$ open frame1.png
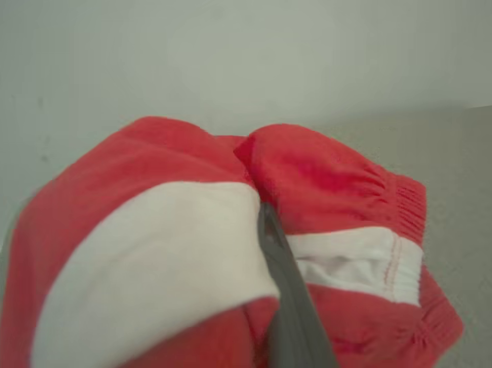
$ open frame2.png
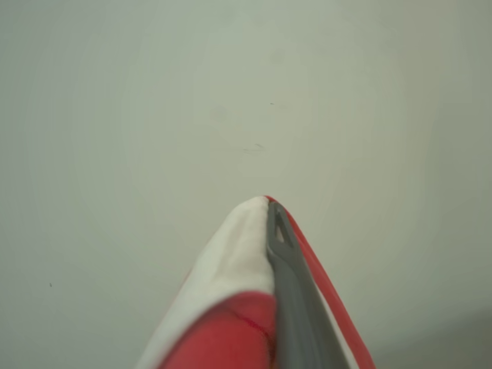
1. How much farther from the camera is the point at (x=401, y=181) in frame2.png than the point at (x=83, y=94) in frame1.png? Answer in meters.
0.277 m
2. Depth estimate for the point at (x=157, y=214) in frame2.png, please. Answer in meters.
0.530 m
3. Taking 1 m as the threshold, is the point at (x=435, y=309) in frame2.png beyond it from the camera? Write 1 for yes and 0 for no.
0
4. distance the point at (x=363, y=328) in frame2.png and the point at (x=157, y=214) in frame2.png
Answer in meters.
0.570 m
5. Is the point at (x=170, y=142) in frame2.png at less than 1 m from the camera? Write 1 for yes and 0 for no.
1
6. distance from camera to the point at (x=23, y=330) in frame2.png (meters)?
0.480 m
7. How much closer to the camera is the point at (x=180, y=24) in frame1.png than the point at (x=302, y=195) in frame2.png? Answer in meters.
0.262 m
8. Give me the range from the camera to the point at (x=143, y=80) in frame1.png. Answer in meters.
0.345 m
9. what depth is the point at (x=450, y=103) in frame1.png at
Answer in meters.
0.520 m
